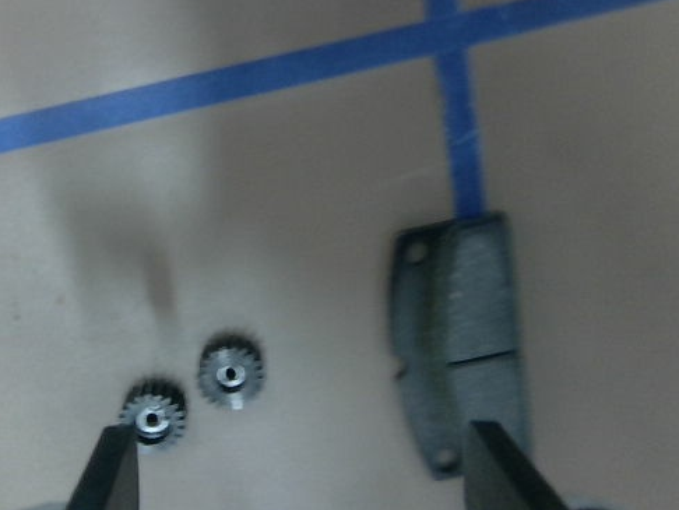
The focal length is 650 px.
[request] Before I do anything, I need to know how wide the small dark toothed bearing gear at (231, 373) is. Use centimetres. A rough figure will do.
[reply] 2 cm
